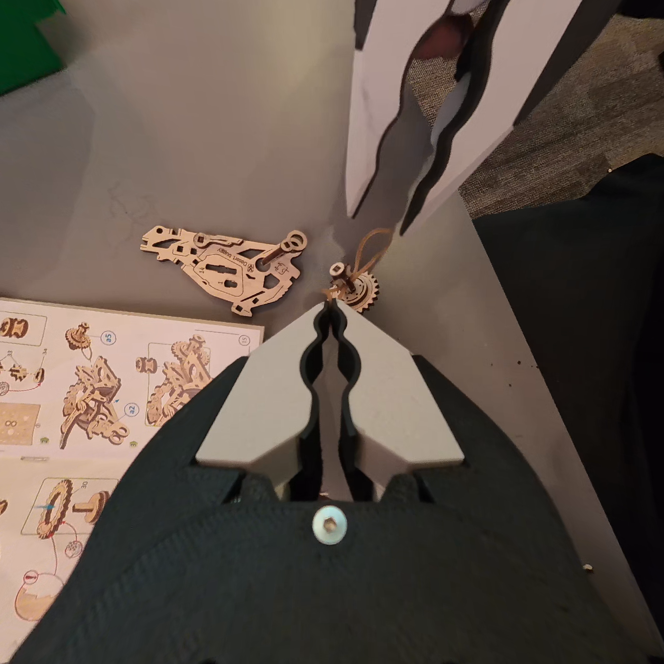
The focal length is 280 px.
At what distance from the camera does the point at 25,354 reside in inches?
6.02

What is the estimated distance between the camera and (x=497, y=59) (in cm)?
10.7

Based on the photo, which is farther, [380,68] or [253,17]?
[253,17]

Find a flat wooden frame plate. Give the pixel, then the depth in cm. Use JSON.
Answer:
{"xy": [222, 269], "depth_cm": 17.8}

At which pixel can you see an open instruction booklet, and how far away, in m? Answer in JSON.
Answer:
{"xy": [90, 377], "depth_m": 0.154}

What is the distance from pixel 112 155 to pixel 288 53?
137 mm

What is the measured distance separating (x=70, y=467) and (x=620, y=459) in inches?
15.09

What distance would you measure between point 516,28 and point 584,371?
0.757ft

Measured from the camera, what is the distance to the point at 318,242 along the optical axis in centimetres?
19.0

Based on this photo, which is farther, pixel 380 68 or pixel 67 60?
pixel 67 60

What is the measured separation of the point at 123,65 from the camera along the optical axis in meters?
0.17

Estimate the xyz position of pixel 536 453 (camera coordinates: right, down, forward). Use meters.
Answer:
(0.154, 0.092, 0.210)

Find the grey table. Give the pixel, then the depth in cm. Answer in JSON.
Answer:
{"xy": [215, 126], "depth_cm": 18.3}

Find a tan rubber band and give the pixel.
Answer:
[370,248]

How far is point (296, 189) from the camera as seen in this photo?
0.19m

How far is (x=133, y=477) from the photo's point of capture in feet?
0.20

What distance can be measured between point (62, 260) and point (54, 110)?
0.09m

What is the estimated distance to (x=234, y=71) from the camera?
18.6 centimetres

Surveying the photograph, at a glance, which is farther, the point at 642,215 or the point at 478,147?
the point at 642,215

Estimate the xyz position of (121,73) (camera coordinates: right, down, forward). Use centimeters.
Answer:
(-13.1, -16.2, 17.4)

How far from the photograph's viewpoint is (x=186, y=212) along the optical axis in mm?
177

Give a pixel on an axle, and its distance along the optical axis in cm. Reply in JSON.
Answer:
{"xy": [356, 289], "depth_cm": 16.9}
